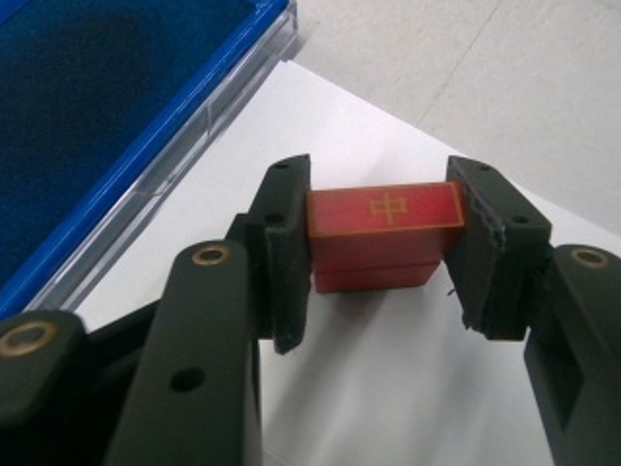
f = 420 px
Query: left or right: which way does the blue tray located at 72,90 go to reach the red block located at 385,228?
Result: Right
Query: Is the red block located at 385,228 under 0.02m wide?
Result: Nope
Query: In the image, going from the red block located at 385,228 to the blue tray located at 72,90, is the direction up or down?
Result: Up
